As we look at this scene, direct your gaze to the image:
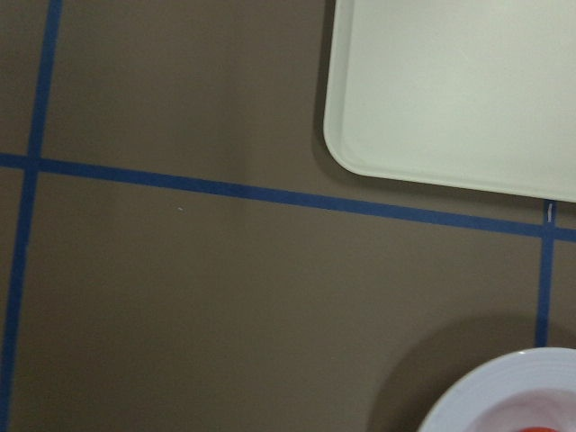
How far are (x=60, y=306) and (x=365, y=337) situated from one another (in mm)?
229

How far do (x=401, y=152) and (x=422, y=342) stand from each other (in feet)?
0.484

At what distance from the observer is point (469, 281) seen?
1.072ft

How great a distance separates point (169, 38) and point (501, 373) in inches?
13.59

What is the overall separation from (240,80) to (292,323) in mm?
191

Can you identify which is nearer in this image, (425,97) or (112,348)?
(112,348)

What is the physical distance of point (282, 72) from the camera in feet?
1.073

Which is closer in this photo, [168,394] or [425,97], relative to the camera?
[168,394]

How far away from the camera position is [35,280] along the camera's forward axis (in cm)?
30.8

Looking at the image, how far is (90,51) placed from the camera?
0.320 m

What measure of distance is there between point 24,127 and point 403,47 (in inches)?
11.75

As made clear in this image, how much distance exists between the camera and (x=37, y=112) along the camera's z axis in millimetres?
315

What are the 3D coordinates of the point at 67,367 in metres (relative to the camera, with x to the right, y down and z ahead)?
(-0.162, 0.109, 0.306)

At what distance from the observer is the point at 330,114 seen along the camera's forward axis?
313 millimetres

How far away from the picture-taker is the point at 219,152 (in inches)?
12.66

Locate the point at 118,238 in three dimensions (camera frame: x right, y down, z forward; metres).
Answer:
(-0.127, 0.015, 0.314)

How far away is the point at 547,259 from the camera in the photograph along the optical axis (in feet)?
1.086

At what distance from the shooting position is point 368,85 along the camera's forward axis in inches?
12.94

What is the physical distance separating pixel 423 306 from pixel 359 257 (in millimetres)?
62

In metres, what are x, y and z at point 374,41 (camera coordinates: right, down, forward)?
(0.068, -0.140, 0.332)
